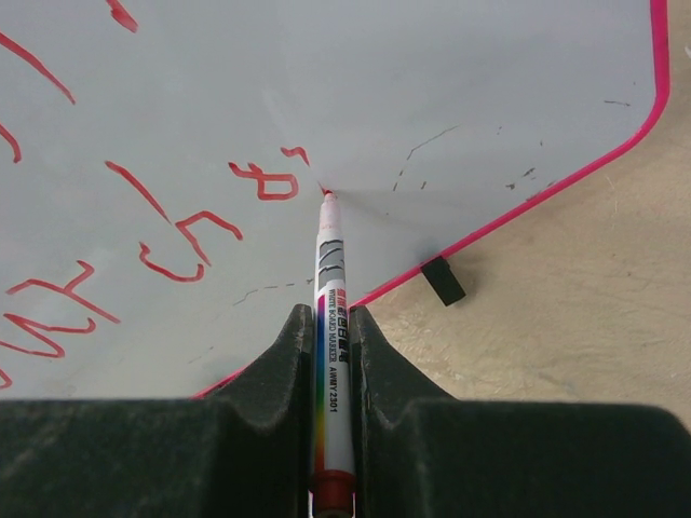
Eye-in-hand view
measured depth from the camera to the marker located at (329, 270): 15 centimeters
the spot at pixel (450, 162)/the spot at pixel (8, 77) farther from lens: The spot at pixel (450, 162)
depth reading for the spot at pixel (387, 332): 28 centimeters
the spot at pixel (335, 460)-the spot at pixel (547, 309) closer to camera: The spot at pixel (335, 460)
